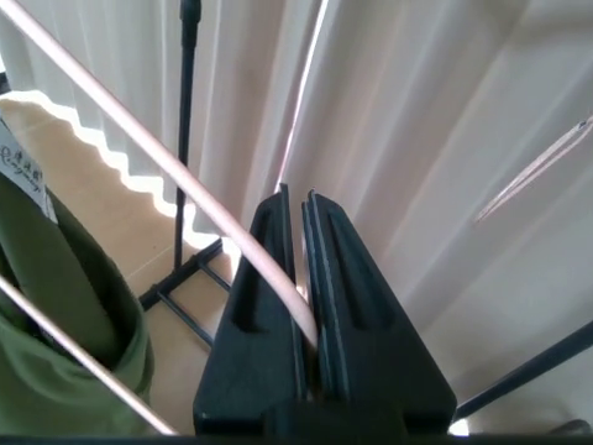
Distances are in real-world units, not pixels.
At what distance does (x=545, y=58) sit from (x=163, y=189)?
1.055 meters

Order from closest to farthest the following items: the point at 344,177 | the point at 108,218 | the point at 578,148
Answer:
the point at 578,148 < the point at 344,177 < the point at 108,218

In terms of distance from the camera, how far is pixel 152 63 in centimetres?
92.2

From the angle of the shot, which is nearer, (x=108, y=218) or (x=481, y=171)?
(x=481, y=171)

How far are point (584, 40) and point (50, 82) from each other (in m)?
1.443

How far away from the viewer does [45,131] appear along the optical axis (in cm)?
137.7

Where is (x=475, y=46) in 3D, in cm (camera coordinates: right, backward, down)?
(23.4, -54.5, -23.2)

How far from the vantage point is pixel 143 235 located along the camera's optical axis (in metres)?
1.201

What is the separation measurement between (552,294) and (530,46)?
42.8 centimetres

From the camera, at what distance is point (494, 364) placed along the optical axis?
91.6cm

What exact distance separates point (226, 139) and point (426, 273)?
0.514 meters

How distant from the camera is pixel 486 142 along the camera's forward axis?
620mm

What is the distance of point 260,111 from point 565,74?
49.3cm

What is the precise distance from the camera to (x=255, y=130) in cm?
83.5

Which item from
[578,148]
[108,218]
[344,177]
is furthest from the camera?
[108,218]

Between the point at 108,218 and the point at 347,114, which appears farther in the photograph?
the point at 108,218

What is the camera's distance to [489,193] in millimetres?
666

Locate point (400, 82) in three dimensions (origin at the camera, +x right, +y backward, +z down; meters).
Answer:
(0.160, -0.633, -0.216)

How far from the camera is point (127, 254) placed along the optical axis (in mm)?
1152

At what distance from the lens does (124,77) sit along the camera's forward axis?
3.330ft

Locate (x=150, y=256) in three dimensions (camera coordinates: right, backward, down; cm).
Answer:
(-43.0, -115.9, 10.0)

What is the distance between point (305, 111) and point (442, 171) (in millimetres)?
267
